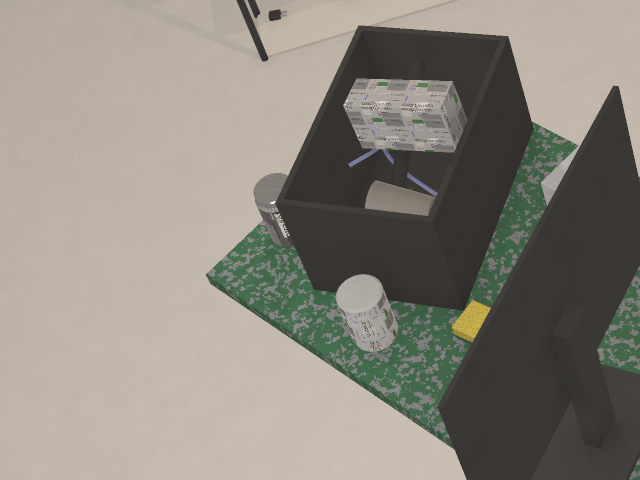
Query: In the real world, how wide is the can seen at (367,312) in m?
Result: About 0.07 m
Query: In the real world, how wide is the box seen at (406,114) in m?
Result: About 0.11 m
Query: What is the longest measurement of the can seen at (367,312) in m?
Result: About 0.12 m
Query: In this picture, how far from the camera is the box seen at (406,114) in m?
Result: About 2.85 m
Query: Please tell me the depth of the can seen at (367,312) as seen from the camera. Use m.
Result: About 2.81 m
Query: wondering how long the box seen at (406,114) is
Use m.
Result: About 0.19 m
